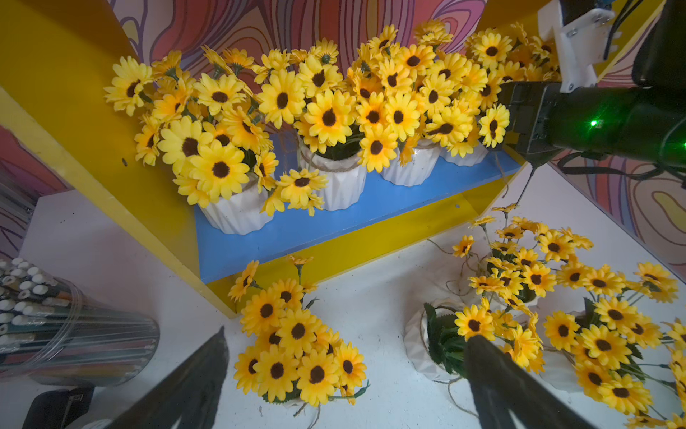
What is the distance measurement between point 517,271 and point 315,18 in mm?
537

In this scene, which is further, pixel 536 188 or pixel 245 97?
pixel 536 188

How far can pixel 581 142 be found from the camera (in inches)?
9.28

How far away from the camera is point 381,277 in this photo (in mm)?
429

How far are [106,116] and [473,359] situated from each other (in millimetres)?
253

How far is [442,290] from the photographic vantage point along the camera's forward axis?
423mm

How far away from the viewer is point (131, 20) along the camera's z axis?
373 millimetres

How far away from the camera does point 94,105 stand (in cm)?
15.8

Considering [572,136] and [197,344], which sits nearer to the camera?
[572,136]

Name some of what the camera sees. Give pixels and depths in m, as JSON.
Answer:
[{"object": "tabletop", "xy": [375, 316], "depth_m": 0.392}, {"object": "sunflower pot", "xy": [297, 354], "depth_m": 0.208}]

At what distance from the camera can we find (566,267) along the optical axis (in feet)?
0.99

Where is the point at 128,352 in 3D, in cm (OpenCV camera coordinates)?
(-26.5, 16.0, 30.2)

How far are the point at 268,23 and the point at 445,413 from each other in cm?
66.1

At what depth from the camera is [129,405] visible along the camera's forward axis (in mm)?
314

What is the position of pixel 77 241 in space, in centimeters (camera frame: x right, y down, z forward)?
(-46.4, 4.5, 42.5)

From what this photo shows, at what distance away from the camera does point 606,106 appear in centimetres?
21.3

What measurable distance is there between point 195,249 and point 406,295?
1.056ft

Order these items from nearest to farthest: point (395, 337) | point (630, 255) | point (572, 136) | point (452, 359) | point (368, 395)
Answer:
point (572, 136), point (452, 359), point (368, 395), point (395, 337), point (630, 255)
